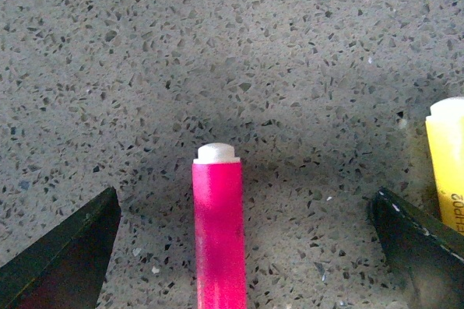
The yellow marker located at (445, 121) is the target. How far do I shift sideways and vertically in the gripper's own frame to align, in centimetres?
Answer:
To line the gripper up with the yellow marker located at (445, 121) in its own frame, it should move 6.3 centimetres to the right and 2.5 centimetres up.
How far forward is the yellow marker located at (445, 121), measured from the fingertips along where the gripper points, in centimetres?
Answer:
The yellow marker located at (445, 121): 0.7 centimetres.
